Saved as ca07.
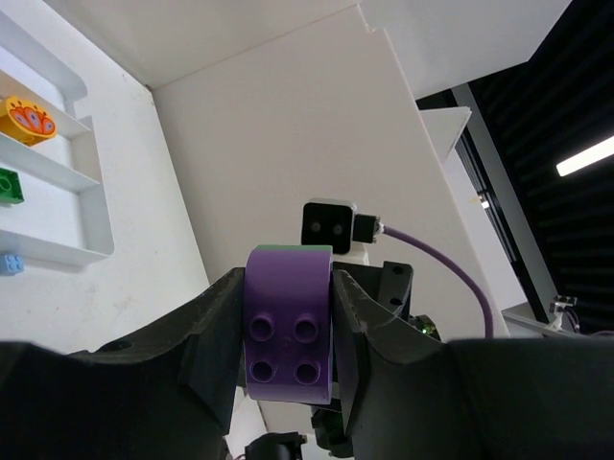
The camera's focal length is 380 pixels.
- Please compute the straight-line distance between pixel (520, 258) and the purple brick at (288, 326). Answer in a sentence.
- The distance is about 375.5 cm.
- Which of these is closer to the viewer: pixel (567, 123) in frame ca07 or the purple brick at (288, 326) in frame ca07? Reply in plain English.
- The purple brick at (288, 326) in frame ca07, by the look of it.
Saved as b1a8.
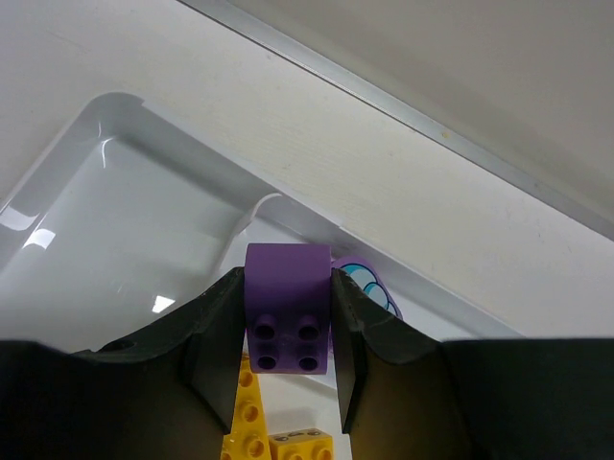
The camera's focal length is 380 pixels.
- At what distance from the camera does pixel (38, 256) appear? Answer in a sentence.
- The depth is 17.4 cm.
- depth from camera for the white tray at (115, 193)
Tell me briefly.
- 19.6 cm or so.
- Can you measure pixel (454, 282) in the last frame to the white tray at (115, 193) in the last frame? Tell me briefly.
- Close to 24.2 cm.
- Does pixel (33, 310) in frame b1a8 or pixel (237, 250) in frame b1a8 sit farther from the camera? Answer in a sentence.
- The farther one is pixel (237, 250) in frame b1a8.
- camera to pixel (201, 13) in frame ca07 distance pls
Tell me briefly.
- Around 71.1 cm.
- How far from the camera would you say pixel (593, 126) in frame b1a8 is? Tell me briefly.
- Approximately 30.6 cm.
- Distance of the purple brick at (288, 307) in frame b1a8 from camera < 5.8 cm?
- no
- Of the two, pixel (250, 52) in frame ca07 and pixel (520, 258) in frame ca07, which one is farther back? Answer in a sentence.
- That's pixel (520, 258) in frame ca07.
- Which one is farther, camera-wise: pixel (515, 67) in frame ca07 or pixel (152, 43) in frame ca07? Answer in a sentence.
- I'd go with pixel (515, 67) in frame ca07.
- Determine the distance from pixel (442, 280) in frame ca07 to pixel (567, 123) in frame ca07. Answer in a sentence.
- The distance is about 256.4 cm.
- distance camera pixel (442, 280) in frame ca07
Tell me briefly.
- Estimated at 76.2 cm.
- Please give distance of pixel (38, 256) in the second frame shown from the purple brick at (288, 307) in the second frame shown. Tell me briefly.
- Around 12.6 cm.
